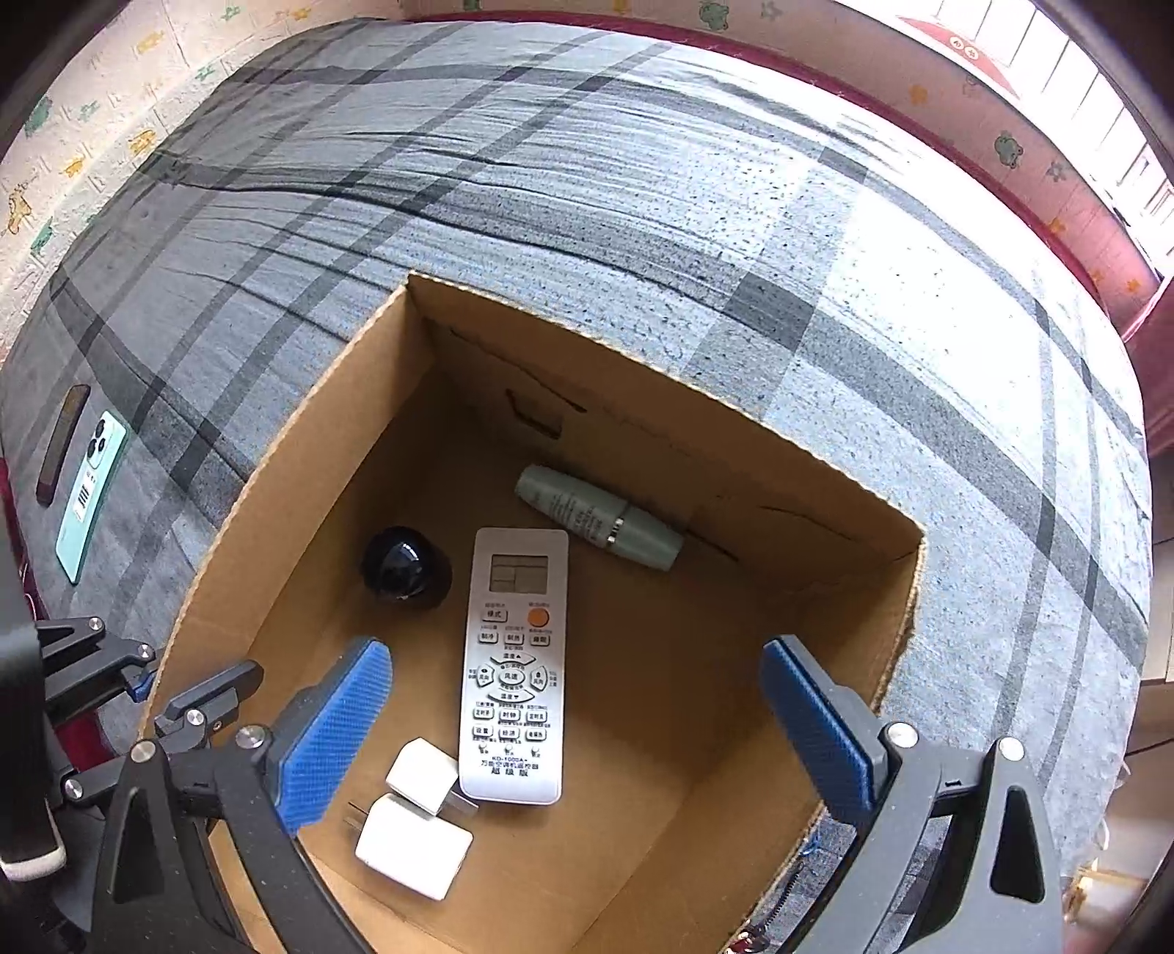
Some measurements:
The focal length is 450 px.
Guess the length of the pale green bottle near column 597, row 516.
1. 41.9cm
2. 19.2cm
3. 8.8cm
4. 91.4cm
3
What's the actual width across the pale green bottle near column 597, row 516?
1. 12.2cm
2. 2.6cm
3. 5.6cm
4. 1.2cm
2
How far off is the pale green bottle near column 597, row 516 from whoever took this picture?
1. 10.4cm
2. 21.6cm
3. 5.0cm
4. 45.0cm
2
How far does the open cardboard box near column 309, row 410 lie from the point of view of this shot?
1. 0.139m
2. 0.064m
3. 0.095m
1
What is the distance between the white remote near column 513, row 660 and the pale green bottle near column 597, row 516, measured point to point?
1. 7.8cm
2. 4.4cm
1
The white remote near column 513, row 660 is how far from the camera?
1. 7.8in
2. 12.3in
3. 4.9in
1
